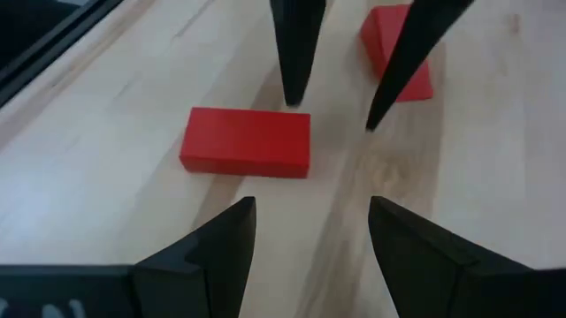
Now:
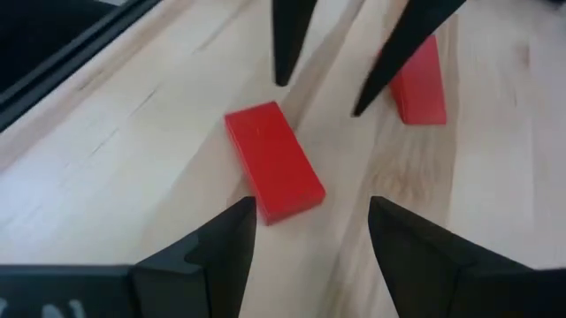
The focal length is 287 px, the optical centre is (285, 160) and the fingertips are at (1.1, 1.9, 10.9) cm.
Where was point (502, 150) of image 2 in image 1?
[491, 123]
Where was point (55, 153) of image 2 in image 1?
[27, 152]
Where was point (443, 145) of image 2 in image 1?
[429, 120]
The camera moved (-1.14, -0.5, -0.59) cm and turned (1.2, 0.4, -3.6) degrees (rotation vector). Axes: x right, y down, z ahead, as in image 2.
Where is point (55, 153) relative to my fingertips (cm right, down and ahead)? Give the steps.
In image 1: (27, 152)
Lens distortion: small
With the camera's turn undone = (27, 152) rotated by (-1.2, -0.4, 3.6) degrees = (24, 142)
Shift in x = 24 − 55 = -31 px
Pixels from centre = 24 − 285 = -261 px
Depth = (focal length × move right − pixels from centre × move ahead) / shift = (287 × (-1.14) − (-261) × (-0.59)) / (-31) = (-327.18 − 153.99) / (-31) = -481.17 / (-31) = 15.5 cm
Right of the camera ≈ -12.6 cm
Down from the camera ≈ -0.4 cm
From the fingertips = (right, down, depth) − fingertips = (-12.6, -0.4, 15.5) − (1.1, 1.9, 10.9) = (-13.7, -2.3, 4.6) cm
Between the fingers? no
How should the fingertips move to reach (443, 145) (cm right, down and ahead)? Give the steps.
In image 1: (429, 120)
Lens distortion: small
With the camera's turn undone = (429, 120) rotated by (-1.2, -0.4, 3.6) degrees = (428, 135)
Shift in x = 428 − 443 = -15 px
Pixels from centre = 428 − 285 = 143 px
Depth = (focal length × move right − pixels from centre × move ahead) / shift = (287 × (-1.14) − 143 × (-0.59)) / (-15) = (-327.18 − (-84.37)) / (-15) = -242.81 / (-15) = 16.2 cm
Right of the camera = (x − centre x) × depth / focal length = (443 − 285) × 16.2 / 287 = 8.9 cm
Down from the camera = (y − centre y) × depth / focal length = (145 − 160) × 16.2 / 287 = -0.8 cm
From the fingertips = (right, down, depth) − fingertips = (8.9, -0.8, 16.2) − (1.1, 1.9, 10.9) = (7.8, -2.7, 5.3) cm
Between the fingers? no
